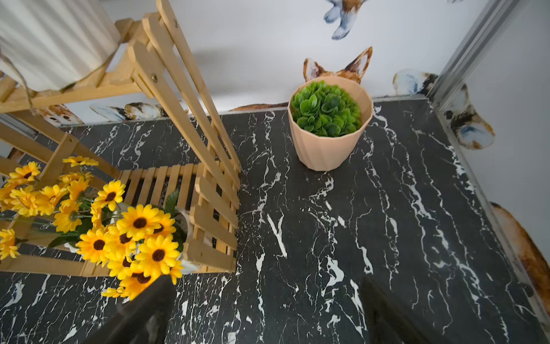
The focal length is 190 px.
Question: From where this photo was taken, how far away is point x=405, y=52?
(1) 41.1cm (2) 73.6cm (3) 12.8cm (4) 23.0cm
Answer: 1

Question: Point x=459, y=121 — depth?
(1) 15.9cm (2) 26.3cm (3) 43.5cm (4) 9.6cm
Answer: 3

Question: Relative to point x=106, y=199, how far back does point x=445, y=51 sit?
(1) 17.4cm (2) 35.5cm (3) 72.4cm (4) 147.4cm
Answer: 1

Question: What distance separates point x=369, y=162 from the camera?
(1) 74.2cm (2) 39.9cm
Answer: 2

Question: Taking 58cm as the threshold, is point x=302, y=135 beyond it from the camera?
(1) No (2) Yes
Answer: 1

